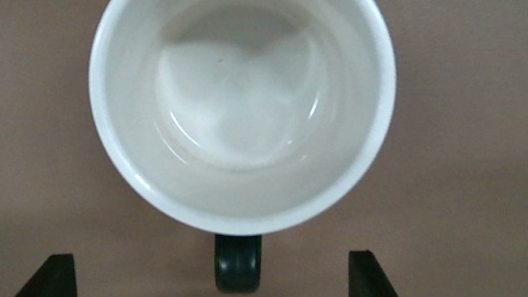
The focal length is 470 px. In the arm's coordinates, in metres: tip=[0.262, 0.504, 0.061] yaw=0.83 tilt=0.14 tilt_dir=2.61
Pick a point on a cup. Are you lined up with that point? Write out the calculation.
Cup: pixel (242, 64)
Going straight down, the gripper lands at: (220, 227)
Gap right in the picture: about 0.010 m
Gap up in the picture: about 0.073 m
Picture right, in the arm's axes = (cos(yaw), sin(yaw)) = (cos(0.83), sin(0.83)) = (0.675, 0.738)
Picture up, in the arm's axes = (-sin(yaw), cos(yaw)) = (-0.738, 0.675)
Move = gap right * picture right + gap up * picture up = 0.010 * (0.675, 0.738) + 0.073 * (-0.738, 0.675) = (-0.047, 0.057) m
New position = tip + move = (0.262, 0.504) + (-0.047, 0.057) = (0.215, 0.561) m
Distance to move = sqrt((-0.047)^2 + 0.057^2) = 0.074 m
Lined up (within 0.02 m)? 0.074 >= 0.02, so no
